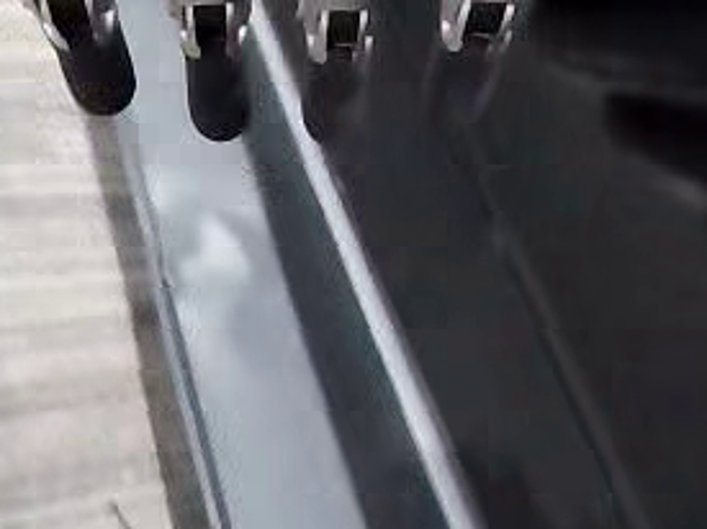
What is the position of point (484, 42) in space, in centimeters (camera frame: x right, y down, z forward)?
(2.4, -4.0, 14.7)

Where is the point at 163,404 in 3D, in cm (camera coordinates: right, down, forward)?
(-15.5, 11.4, 62.3)

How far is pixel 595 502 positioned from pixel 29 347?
451 millimetres

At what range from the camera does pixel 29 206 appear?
26.10 inches

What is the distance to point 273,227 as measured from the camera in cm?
59.6

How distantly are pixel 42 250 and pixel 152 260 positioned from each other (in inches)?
6.05

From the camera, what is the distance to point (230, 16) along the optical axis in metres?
0.150

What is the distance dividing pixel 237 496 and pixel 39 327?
0.794 feet

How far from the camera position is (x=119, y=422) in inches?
23.69

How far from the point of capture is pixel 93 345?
625mm

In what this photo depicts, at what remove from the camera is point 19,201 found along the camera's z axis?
26.07 inches

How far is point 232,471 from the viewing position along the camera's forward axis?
0.491 meters

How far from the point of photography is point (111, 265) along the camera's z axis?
66.6cm

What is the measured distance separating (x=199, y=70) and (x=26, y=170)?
0.577m

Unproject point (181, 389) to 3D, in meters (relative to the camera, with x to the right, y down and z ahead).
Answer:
(-0.114, 0.083, 0.509)

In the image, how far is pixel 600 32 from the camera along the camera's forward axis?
71 mm
